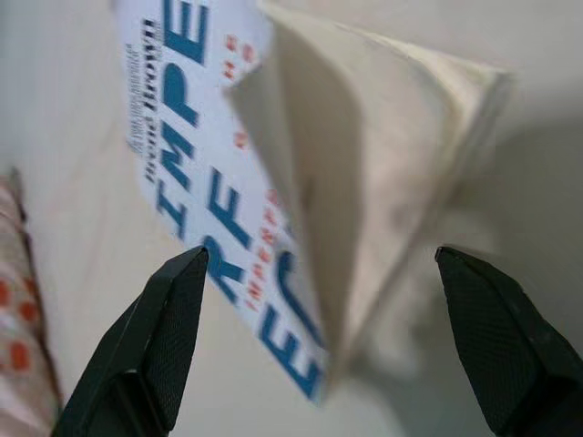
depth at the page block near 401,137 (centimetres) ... 10.0
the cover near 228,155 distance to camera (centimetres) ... 14.2
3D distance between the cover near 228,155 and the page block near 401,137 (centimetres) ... 6.9
